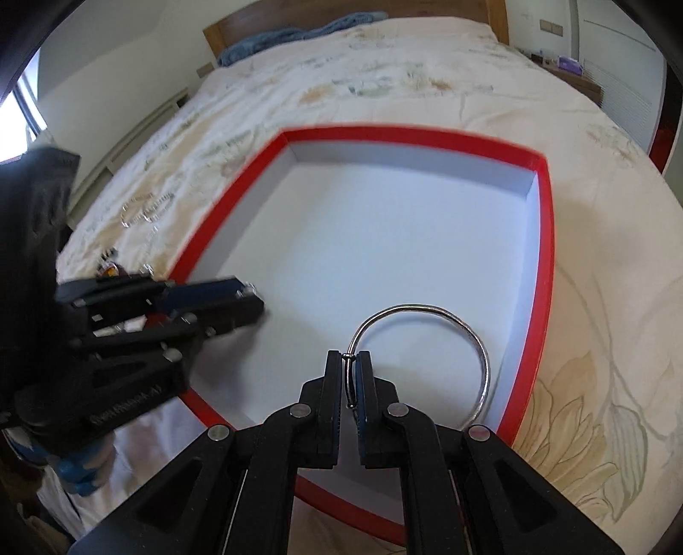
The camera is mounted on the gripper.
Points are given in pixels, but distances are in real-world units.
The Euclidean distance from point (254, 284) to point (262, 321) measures 1.1 in.
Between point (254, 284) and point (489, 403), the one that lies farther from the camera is point (254, 284).
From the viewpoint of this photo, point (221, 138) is 13.6 in away.
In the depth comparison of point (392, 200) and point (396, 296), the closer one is point (396, 296).
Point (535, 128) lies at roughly 6.7 in from the camera.
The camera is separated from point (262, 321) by 6.0 in.
